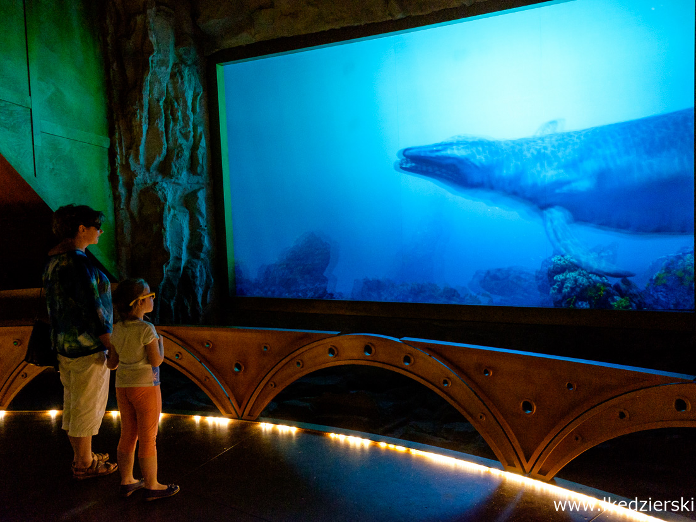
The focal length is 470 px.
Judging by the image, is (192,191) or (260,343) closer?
(260,343)

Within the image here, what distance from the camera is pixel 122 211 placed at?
6.15 meters

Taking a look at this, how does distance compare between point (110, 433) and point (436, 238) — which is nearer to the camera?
point (110, 433)

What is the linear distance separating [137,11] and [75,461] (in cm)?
544

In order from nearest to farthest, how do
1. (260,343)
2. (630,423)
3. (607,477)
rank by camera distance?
1. (630,423)
2. (260,343)
3. (607,477)

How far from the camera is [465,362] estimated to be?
2.78 meters

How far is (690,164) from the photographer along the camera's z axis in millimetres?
4680

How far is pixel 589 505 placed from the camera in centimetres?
233

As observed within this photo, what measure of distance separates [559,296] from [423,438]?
231 cm

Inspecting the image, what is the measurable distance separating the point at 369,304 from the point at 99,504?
3832 millimetres

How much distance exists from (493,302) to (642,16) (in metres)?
3.51

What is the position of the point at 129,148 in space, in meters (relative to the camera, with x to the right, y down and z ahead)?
(-2.80, -1.44, 6.06)

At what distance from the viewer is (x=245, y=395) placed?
3.64 m

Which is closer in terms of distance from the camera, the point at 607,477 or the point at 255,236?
the point at 607,477

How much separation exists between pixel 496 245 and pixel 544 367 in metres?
3.67

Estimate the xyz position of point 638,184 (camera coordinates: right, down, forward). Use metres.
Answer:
(3.14, -0.83, 4.99)

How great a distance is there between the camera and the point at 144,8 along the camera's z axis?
5.92 metres

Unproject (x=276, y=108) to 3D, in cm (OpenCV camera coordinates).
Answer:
(-107, -227, 698)

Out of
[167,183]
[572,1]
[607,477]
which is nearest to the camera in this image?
[607,477]

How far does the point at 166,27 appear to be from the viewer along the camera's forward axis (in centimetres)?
609

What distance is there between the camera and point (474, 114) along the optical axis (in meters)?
5.95

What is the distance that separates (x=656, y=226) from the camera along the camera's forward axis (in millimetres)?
4876

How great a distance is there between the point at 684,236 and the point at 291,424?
434cm
